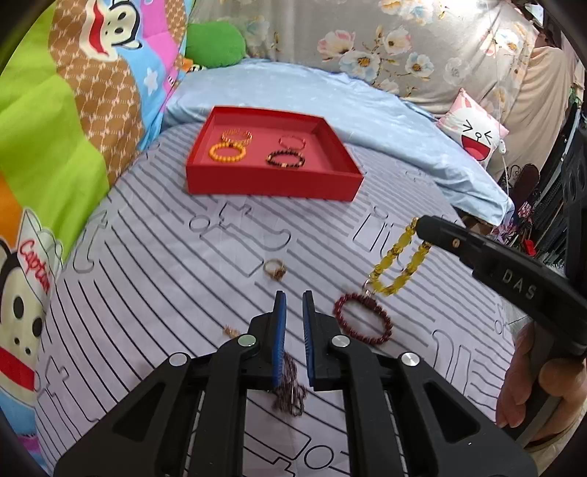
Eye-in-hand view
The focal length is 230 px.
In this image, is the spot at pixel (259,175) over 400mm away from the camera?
No.
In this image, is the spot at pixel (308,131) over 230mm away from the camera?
Yes.
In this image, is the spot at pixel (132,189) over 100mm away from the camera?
Yes.
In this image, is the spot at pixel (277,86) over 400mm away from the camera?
Yes.
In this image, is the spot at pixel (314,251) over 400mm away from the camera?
No.
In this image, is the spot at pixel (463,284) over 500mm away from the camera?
No.
